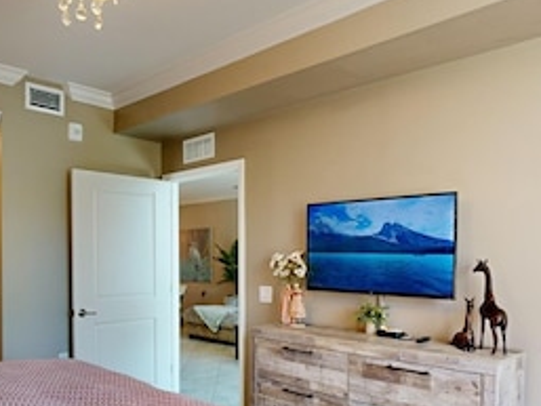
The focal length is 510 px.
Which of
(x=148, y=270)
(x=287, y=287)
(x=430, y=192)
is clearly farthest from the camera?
(x=148, y=270)

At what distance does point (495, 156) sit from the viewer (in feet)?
8.67

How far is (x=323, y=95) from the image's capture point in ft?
10.9

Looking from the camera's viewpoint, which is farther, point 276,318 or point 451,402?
point 276,318

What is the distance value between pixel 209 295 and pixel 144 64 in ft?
18.4

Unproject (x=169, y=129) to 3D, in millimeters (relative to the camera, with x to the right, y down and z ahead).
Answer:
(-819, -561, 4128)

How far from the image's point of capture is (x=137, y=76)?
3.71 m

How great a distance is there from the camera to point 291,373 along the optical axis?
2.79m

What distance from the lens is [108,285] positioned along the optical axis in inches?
153

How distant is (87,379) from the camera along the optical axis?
1.97 m

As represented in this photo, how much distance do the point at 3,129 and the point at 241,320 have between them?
85.8 inches

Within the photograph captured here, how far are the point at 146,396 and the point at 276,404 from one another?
1.28 m

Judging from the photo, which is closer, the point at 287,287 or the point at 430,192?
the point at 430,192

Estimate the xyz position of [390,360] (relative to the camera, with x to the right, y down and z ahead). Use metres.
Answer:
(0.56, 0.76, 2.41)

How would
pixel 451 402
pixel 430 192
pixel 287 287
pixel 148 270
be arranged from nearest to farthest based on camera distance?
pixel 451 402 → pixel 430 192 → pixel 287 287 → pixel 148 270

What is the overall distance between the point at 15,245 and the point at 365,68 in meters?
2.63

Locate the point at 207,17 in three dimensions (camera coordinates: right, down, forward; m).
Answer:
(-0.35, -0.97, 2.89)

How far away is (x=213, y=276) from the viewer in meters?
8.52

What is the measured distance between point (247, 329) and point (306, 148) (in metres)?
1.35

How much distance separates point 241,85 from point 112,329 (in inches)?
82.7

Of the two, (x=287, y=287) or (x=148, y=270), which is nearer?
(x=287, y=287)

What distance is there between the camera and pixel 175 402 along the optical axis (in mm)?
1673

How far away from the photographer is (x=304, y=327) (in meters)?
3.11
